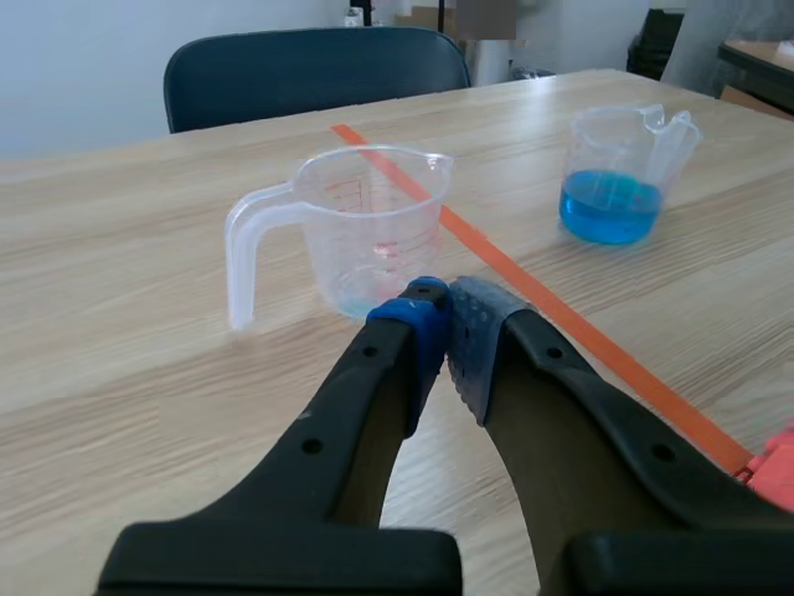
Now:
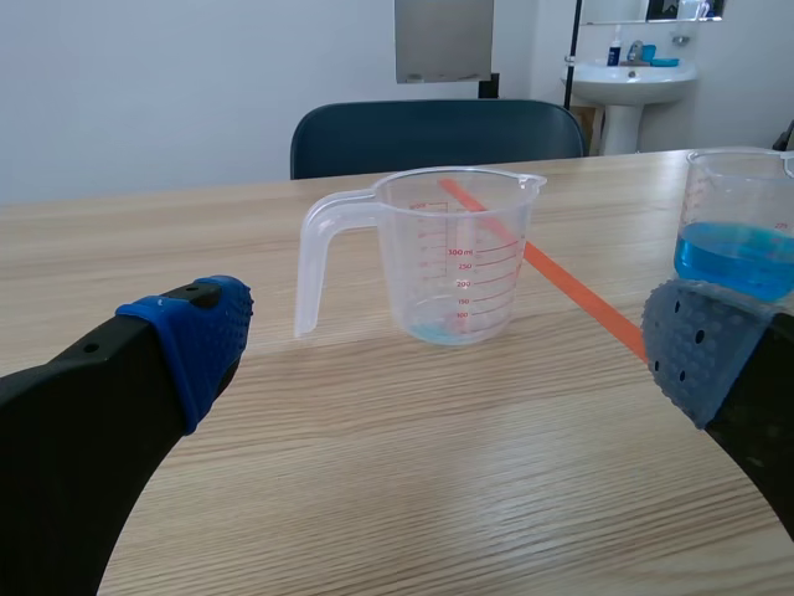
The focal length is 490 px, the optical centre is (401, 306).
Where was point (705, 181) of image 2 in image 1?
[583, 143]
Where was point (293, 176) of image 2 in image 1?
[173, 128]
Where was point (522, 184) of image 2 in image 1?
[432, 165]
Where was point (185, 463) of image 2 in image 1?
[165, 477]
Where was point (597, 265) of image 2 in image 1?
[495, 215]
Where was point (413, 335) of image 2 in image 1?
[345, 312]
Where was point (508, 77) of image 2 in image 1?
out of view
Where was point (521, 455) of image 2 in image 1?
[458, 414]
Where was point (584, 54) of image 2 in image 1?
out of view
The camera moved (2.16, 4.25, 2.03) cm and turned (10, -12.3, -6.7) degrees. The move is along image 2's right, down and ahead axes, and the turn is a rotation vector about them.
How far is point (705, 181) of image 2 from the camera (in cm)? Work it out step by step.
Same point in image 1: (583, 143)
Lens distortion: small
Without the rotation = (583, 143) rotated by (-10, 12.3, 6.7) degrees = (719, 251)
Disparity in y = 251 - 181 = 70 px
Pixels from centre = 251 - 306 = -55 px
Depth = (focal length * move down - pixels from centre * move ahead) / disparity = (490 * 4.25 - (-55) * 2.03) / 70 = (2082.5 - (-111.65)) / 70 = 2194.15 / 70 = 31.3 cm
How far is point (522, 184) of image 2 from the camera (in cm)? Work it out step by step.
Same point in image 1: (432, 165)
Lens distortion: small
Without the rotation = (432, 165) rotated by (-10, 12.3, 6.7) degrees = (550, 261)
Disparity in y = 261 - 184 = 77 px
Pixels from centre = 261 - 306 = -45 px
Depth = (focal length * move down - pixels from centre * move ahead) / disparity = (490 * 4.25 - (-45) * 2.03) / 77 = (2082.5 - (-91.35)) / 77 = 2173.85 / 77 = 28.2 cm
